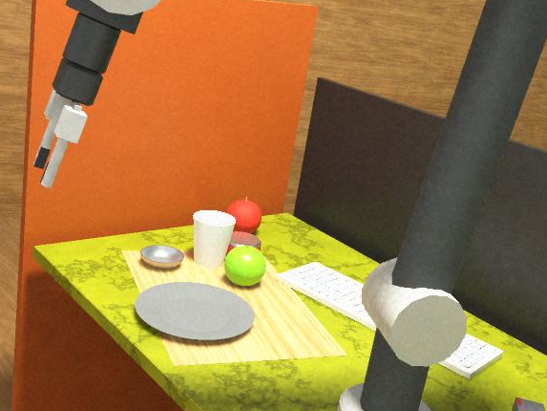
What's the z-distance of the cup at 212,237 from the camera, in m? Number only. 1.50
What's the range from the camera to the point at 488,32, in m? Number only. 0.90
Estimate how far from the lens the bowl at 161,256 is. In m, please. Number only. 1.53
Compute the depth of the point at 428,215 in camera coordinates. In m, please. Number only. 0.97
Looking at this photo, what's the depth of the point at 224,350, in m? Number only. 1.23
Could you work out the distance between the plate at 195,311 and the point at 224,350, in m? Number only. 0.13
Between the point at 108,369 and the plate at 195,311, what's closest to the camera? plate at 195,311
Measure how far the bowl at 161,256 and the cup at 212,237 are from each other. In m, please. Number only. 0.12
